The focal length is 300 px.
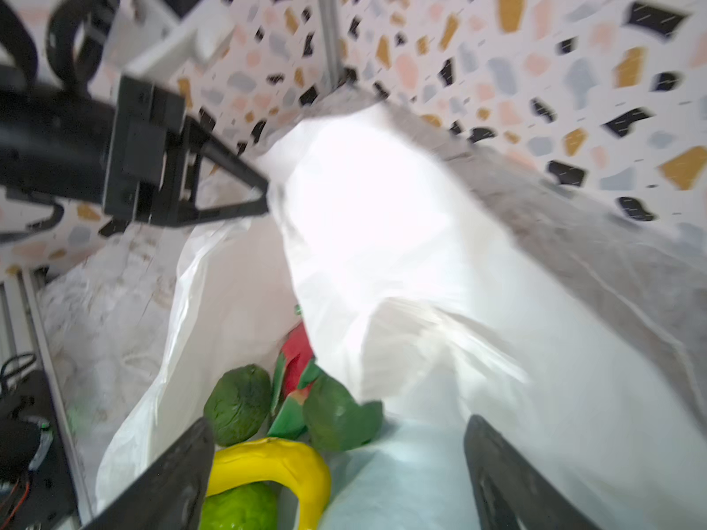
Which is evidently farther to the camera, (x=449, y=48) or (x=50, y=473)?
(x=449, y=48)

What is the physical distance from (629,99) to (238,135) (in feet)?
2.156

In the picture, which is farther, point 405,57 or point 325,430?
point 405,57

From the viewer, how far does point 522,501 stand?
0.068 meters

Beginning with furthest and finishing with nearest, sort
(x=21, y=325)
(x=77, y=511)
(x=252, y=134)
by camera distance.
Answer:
(x=252, y=134)
(x=21, y=325)
(x=77, y=511)

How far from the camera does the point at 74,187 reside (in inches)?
5.89

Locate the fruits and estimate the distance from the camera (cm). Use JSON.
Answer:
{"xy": [280, 463], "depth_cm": 24.6}

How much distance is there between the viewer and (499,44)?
44.4 cm

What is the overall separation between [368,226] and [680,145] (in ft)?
1.490

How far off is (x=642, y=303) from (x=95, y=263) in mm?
809

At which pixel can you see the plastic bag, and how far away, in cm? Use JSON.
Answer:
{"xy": [381, 220], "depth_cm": 15.6}

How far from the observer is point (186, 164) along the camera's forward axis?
177 millimetres

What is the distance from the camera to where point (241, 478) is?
253 millimetres

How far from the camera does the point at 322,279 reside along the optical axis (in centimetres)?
17.7

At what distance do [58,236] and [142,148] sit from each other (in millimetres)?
568

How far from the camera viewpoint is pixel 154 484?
65 millimetres

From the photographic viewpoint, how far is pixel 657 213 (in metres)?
0.434

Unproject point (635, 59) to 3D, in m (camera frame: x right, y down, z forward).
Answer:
(0.325, -0.223, 0.356)

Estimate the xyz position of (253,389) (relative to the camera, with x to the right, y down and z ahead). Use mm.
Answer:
(-96, 111, 280)
